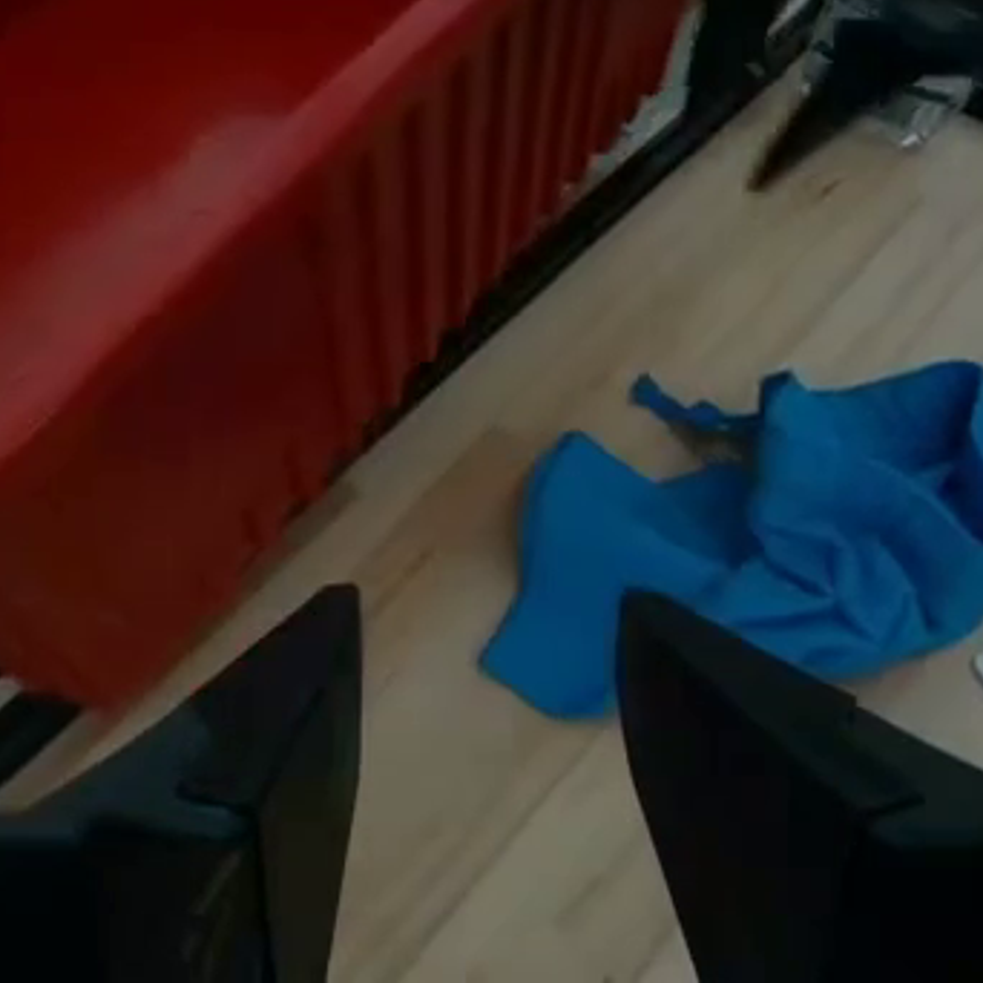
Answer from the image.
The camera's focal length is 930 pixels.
[INFO] end effector tip to the blue garment near column 791, row 524 distance (centimetres): 32.3
